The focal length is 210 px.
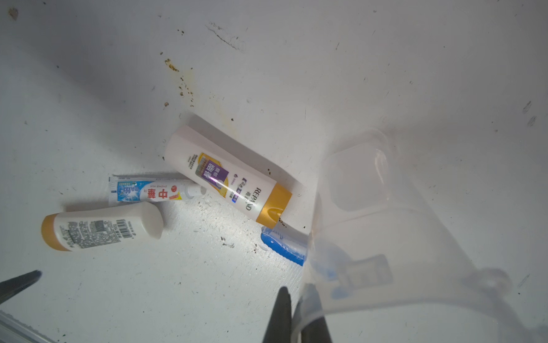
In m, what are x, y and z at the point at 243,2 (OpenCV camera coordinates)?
(-0.025, -0.139, 0.191)

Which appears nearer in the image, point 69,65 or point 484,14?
point 484,14

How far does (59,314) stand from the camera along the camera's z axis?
26.9 centimetres

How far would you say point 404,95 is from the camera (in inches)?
7.23

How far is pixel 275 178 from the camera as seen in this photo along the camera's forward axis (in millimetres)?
210

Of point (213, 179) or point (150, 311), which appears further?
point (150, 311)

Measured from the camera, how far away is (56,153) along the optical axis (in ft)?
0.776

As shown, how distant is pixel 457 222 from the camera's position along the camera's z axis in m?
0.192

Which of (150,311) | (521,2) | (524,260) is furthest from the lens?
(150,311)

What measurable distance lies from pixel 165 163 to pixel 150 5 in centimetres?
13.5

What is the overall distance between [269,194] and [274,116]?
0.069 metres

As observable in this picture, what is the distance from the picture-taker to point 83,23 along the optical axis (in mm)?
212

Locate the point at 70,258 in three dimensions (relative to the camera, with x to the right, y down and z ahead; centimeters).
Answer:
(-23.9, 9.6, 25.5)

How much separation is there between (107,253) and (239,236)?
0.159 m

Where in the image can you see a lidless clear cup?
[390,243]

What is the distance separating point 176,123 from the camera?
0.216 meters

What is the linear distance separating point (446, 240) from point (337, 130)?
0.489ft

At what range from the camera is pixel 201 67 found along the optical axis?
20.4 centimetres
